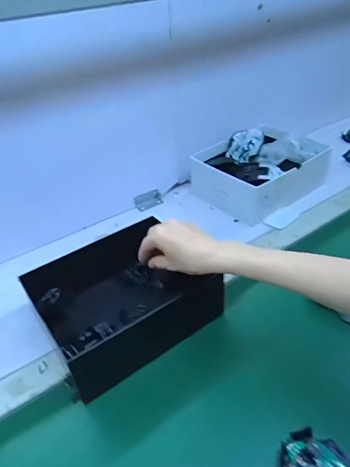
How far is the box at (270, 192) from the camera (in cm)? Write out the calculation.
Edge pixels: (190, 183), (325, 178)
Actual size ≈ 28.4 cm
Size in pixels = √((325 - 190)² + (183 - 178)²) = 135 px
Focal length ≈ 360 px
Depth = focal length · actual size / size in pixels = 360 · 28.4 / 135 = 75.7 cm
